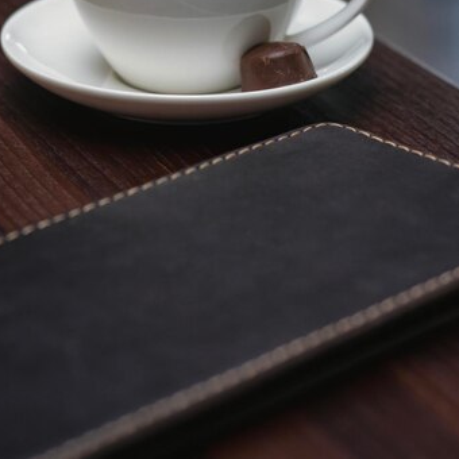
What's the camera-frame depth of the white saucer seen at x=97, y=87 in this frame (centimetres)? 68.7 centimetres
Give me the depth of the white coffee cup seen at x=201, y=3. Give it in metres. 0.659 metres
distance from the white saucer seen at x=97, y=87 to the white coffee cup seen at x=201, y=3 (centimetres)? 5.8 centimetres
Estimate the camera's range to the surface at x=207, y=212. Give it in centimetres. 56.7 centimetres
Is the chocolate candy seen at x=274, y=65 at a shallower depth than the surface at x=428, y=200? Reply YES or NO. NO
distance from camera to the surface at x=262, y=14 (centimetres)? 67.1 centimetres
